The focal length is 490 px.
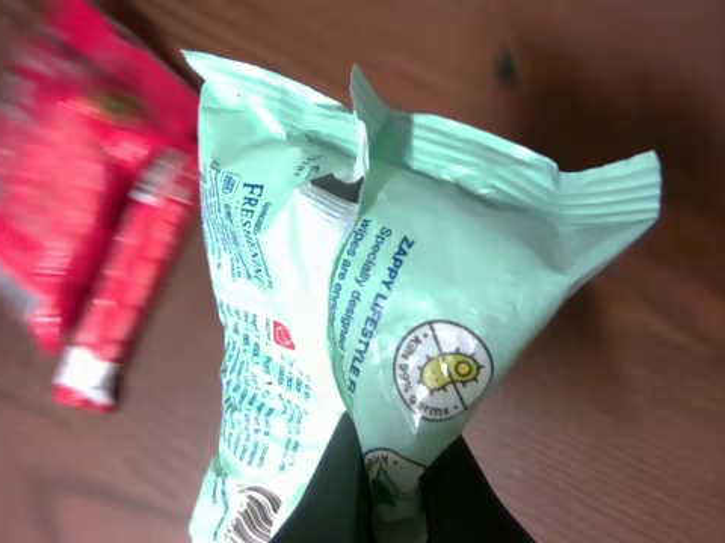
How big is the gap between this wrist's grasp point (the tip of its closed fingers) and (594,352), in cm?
14.1

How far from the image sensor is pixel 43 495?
279 millimetres

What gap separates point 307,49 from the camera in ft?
0.82

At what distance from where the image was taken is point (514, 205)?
0.09 m

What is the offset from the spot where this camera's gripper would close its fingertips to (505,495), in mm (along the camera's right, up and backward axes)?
(57, -62, -113)

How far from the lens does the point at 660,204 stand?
0.647 ft

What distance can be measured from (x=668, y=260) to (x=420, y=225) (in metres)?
0.17

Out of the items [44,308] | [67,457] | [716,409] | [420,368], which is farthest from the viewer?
[67,457]

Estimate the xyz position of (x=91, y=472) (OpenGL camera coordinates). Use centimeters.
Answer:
(-14.6, -10.9, -27.1)

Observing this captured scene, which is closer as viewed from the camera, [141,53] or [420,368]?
[420,368]

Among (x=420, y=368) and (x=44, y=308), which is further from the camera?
(x=44, y=308)

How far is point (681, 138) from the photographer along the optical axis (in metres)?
0.20

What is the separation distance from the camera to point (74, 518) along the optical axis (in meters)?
0.27

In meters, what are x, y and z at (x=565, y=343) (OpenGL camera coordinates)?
(0.086, -0.030, -0.204)

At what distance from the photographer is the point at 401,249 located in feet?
0.25

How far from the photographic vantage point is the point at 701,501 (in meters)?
0.19

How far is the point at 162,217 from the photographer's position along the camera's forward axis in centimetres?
25.7

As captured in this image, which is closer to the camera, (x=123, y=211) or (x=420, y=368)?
(x=420, y=368)

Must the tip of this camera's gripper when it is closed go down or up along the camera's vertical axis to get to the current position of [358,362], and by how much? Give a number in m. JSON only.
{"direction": "up", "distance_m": 0.020}

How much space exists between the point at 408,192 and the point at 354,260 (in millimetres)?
15

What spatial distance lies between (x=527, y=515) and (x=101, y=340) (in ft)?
0.73

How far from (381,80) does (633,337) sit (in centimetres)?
16.3

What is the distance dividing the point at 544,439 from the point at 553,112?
14.2 cm

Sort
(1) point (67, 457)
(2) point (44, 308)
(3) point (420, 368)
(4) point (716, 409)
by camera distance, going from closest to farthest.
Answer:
(3) point (420, 368), (4) point (716, 409), (2) point (44, 308), (1) point (67, 457)

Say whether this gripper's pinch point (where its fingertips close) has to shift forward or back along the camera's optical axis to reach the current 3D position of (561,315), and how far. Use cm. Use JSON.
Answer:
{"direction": "forward", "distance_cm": 11.1}

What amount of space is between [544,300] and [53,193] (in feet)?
0.83

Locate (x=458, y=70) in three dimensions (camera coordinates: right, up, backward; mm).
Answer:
(45, 94, -226)
